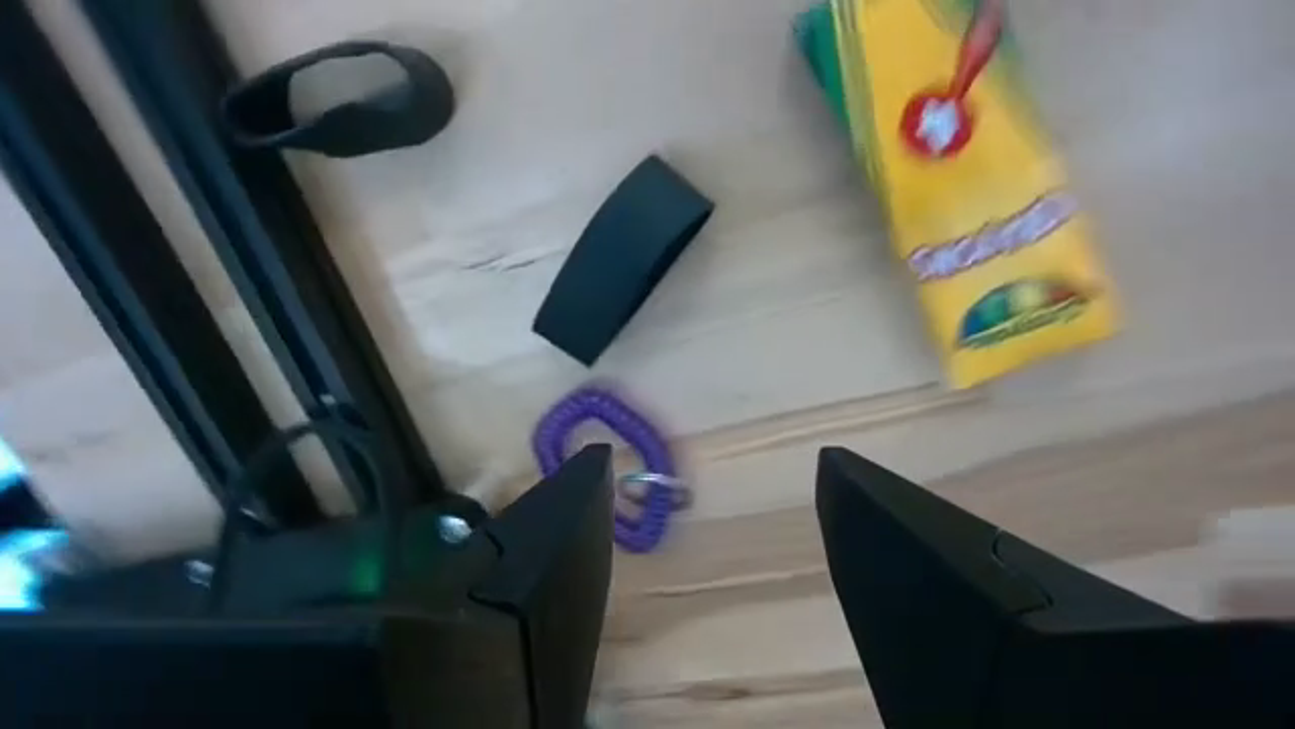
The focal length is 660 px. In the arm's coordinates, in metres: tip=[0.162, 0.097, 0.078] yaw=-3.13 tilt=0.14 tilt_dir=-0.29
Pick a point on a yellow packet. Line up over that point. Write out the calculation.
Yellow packet: pixel (972, 183)
Where the gripper would land: (726, 350)
Gap right in the image ≈ 0.054 m
Gap up in the image ≈ 0.047 m
Image right, in the arm's axes = (cos(yaw), sin(yaw)) = (cos(-3.13), sin(-3.13)) = (-1.000, -0.012)
Image up, in the arm's axes = (-sin(yaw), cos(yaw)) = (0.012, -1.000)
Move = gap right × image right + gap up × image up = 0.054 × (-1.000, -0.012) + 0.047 × (0.012, -1.000) = (-0.053, -0.048) m
Target = tip + move = (0.162, 0.097) + (-0.053, -0.048) = (0.109, 0.049) m
Distance to move = √((-0.053)² + (-0.048)²) = 0.072 m
Lined up already (within 0.02 m)? 0.072 ≥ 0.02, so no
